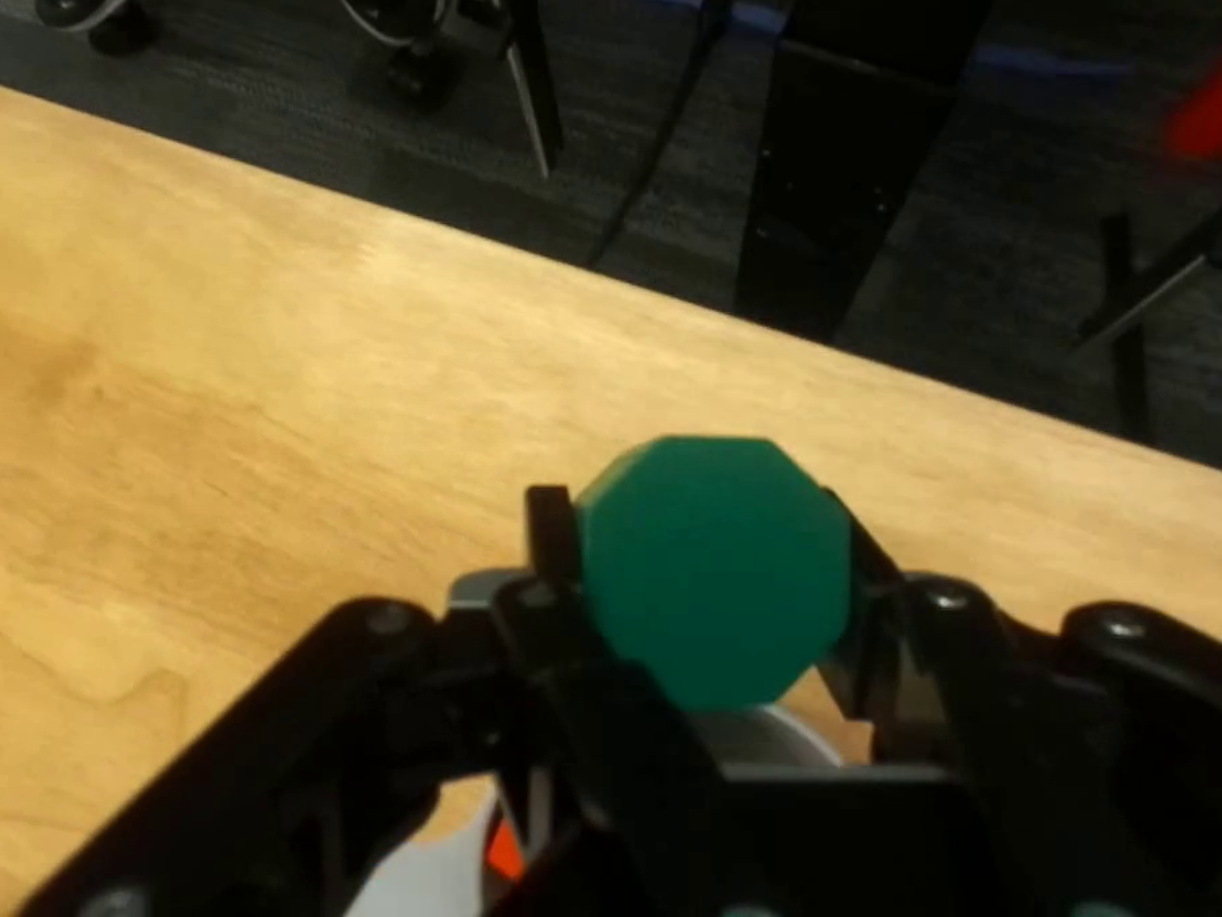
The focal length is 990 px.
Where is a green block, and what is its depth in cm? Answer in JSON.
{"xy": [713, 534], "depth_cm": 14.0}
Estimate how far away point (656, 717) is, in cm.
9.5
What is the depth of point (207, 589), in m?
0.29
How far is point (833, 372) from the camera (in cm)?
27.1
